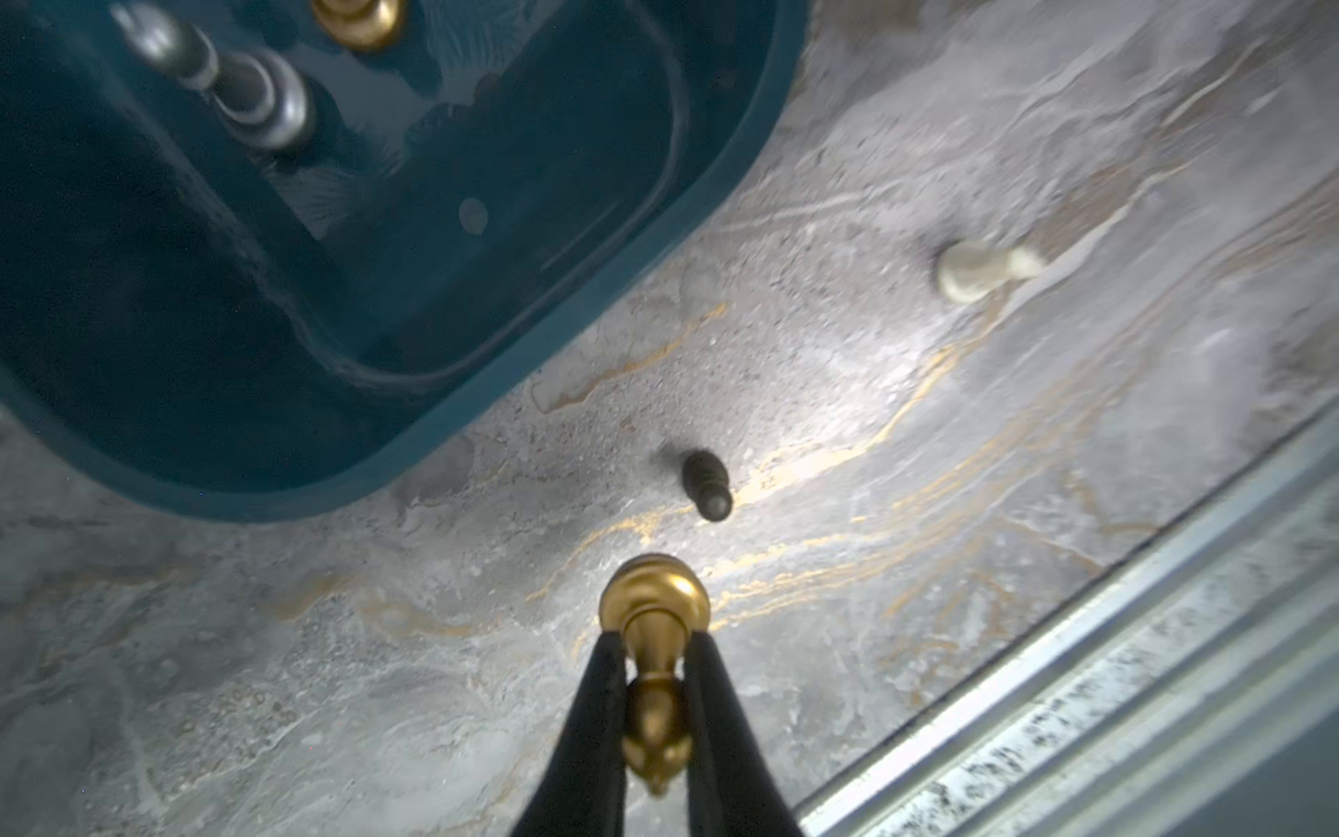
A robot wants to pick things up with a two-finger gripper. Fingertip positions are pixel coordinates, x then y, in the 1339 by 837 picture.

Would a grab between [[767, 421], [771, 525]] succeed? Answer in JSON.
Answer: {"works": false, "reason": "misses"}

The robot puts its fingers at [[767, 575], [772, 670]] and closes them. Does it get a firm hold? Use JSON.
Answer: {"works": false, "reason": "misses"}

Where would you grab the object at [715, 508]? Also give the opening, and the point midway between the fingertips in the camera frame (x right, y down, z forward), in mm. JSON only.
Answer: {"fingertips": [[702, 426], [707, 530]], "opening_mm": 32, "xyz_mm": [14, 24, 148]}

